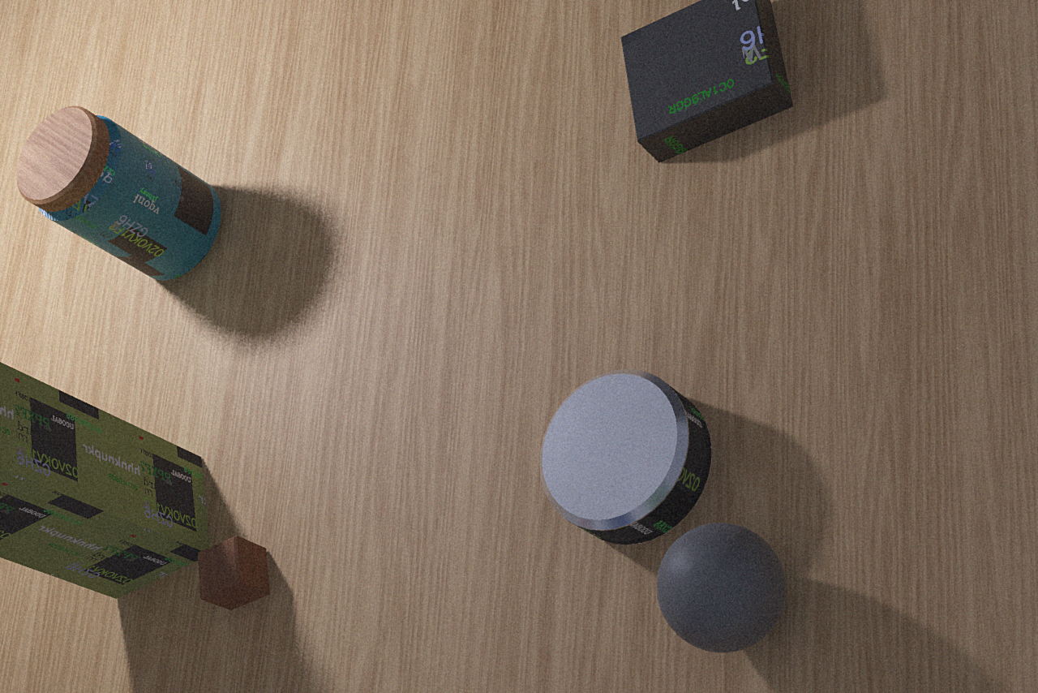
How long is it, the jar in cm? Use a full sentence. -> Judging from the image, the jar is about 13 cm long.
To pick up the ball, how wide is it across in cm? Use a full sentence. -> The real-world width of the ball is close to 6 cm.
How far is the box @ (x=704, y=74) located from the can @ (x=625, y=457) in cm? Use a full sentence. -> Taking depth into account, the box @ (x=704, y=74) and the can @ (x=625, y=457) are 22 cm apart.
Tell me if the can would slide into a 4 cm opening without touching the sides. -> no
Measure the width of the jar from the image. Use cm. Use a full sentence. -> The real width of the jar is roughly 7 cm.
